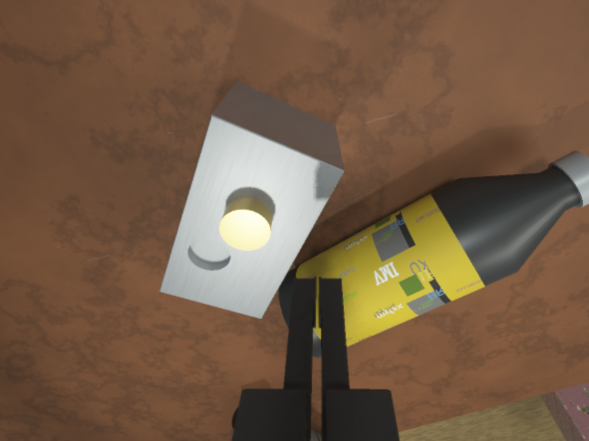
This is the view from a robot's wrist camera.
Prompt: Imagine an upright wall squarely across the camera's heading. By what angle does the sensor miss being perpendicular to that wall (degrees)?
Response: 35 deg

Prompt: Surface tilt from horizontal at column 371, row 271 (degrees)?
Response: 52 deg

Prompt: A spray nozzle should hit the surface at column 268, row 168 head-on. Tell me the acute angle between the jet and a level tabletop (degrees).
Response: 90 deg

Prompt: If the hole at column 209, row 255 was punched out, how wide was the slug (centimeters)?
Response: 2.2 centimetres

